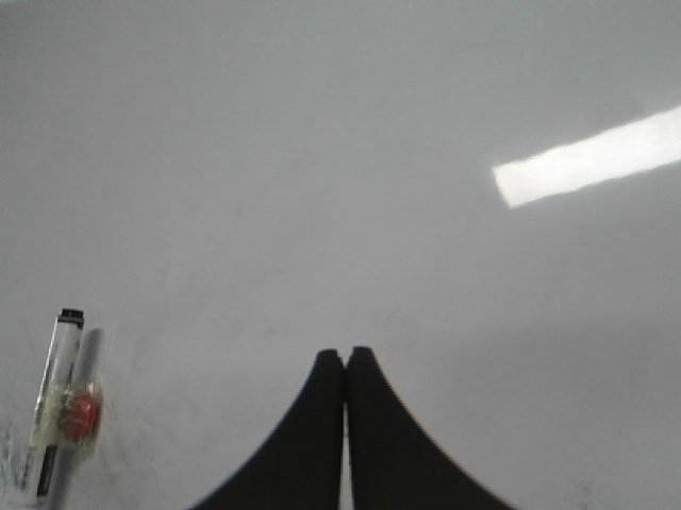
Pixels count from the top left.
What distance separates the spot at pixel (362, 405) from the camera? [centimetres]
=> 8.8
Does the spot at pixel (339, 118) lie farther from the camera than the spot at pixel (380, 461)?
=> Yes.
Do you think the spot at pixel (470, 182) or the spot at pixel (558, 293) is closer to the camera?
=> spot at pixel (558, 293)
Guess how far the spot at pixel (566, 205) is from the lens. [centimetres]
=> 21.3
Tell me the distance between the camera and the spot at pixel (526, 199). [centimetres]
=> 22.2
